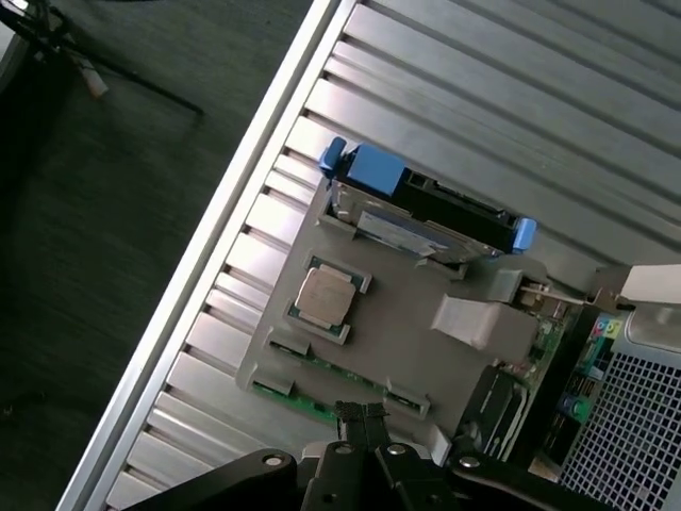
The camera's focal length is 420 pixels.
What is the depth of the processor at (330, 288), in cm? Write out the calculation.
Physical size ≈ 6.2 cm
Edge pixels: (313, 332), (341, 264)
Size in the image = √((341 − 313)² + (332 − 264)²) = 74 px
Distance from the camera = focal length × physical size / size in the image = 420 × 6.2 / 74 = 35.2 cm
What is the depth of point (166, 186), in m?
1.239
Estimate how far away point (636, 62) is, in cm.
38.6
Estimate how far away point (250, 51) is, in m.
1.268
